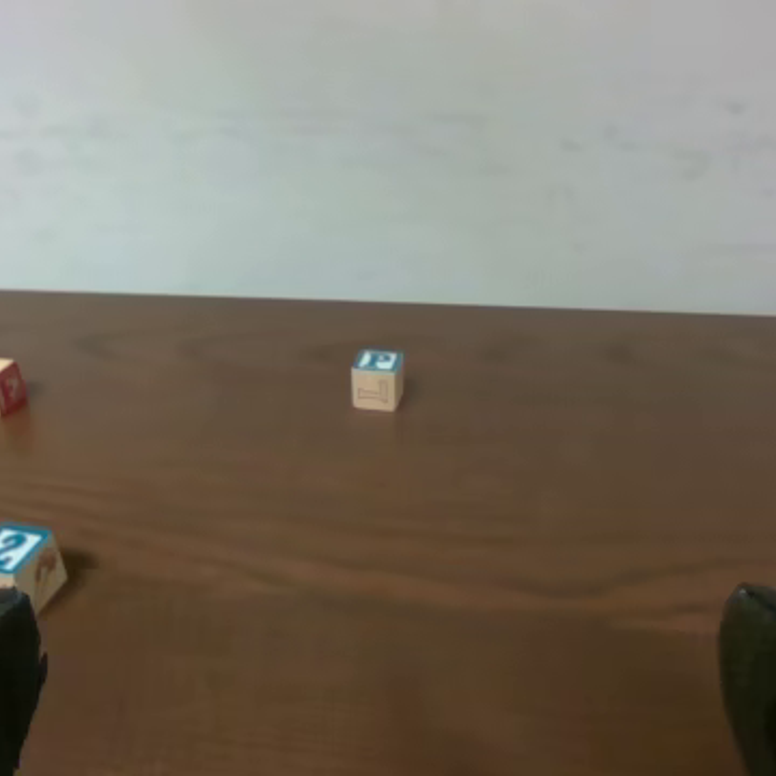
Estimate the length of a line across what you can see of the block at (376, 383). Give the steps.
True size ≈ 3.9 cm
Edges: (375, 407), (379, 349)
Size in pixels = sqrt((379 - 375)^2 + (407 - 349)^2) = 58 px
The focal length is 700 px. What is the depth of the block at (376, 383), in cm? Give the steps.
Distance from the camera = focal length * true size / size in pixels = 700 * 3.9 / 58 = 47.1 cm
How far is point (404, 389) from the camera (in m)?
0.497
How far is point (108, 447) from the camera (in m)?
0.444
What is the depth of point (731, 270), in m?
0.591
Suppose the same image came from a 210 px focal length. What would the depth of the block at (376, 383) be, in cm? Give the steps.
Distance from the camera = focal length * true size / size in pixels = 210 * 3.9 / 58 = 14.1 cm
